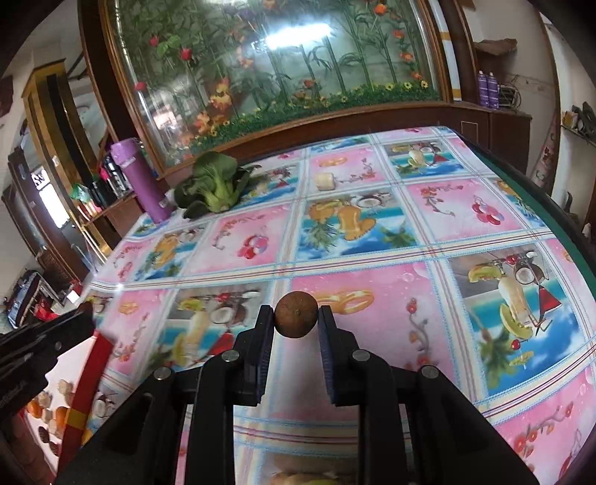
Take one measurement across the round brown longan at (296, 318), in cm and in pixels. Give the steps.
Actual span ≈ 2.5 cm
Edge pixels: (296, 291), (296, 338)
Span in the image = 338 - 291 = 47 px
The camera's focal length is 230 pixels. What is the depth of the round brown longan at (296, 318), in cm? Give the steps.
Depth = focal length · actual span / span in the image = 230 · 2.5 / 47 = 12.2 cm
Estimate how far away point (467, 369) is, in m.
0.10
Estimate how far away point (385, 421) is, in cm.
4.6
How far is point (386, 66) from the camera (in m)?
0.86
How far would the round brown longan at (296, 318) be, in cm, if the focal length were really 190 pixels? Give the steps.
Depth = focal length · actual span / span in the image = 190 · 2.5 / 47 = 10.1 cm
